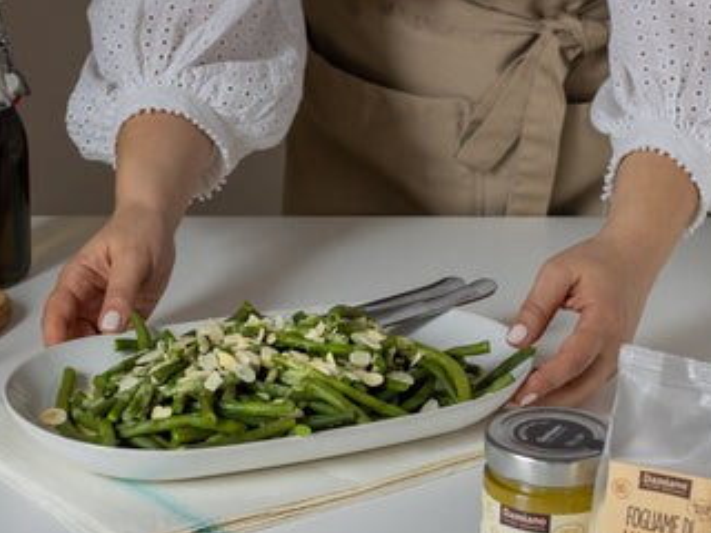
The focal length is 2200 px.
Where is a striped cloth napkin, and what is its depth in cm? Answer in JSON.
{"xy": [201, 498], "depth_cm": 139.4}
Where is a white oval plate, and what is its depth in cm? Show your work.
Position in the image: (265, 451)
Opposite edges: (21, 425), (518, 385)
Apparent span = √((518 − 21)² + (425 − 385)²) = 499 px
True span ≈ 32.6 cm
Depth = focal length × true span / apparent span = 2200 × 32.6 / 499 = 143.7 cm
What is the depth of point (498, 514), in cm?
127.0
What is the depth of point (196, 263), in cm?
186.5
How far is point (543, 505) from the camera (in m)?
1.252
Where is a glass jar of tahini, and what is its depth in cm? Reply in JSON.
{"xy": [538, 503], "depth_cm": 125.3}
